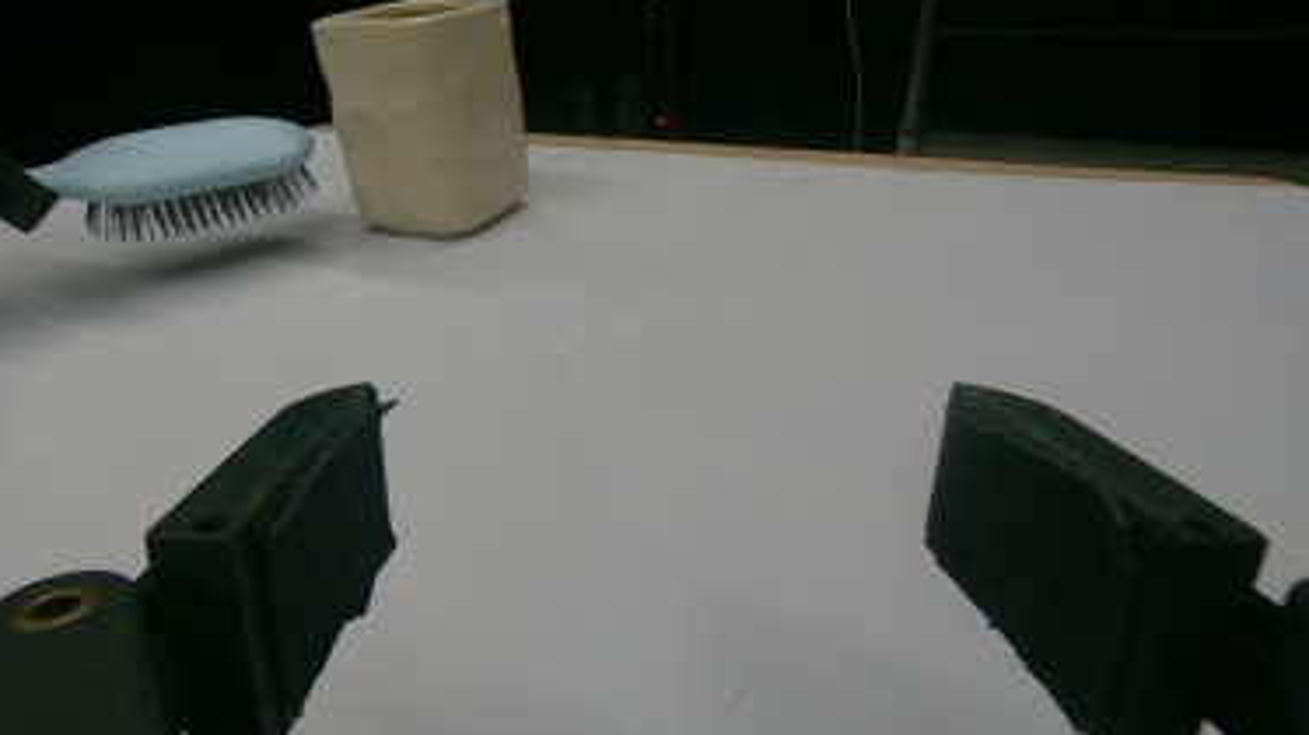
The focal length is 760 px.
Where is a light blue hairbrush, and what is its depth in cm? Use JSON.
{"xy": [208, 173], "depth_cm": 36.5}
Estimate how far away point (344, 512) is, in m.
0.085
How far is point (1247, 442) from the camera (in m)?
0.220
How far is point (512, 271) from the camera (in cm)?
36.7
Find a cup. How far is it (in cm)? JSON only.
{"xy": [414, 57], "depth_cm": 35.2}
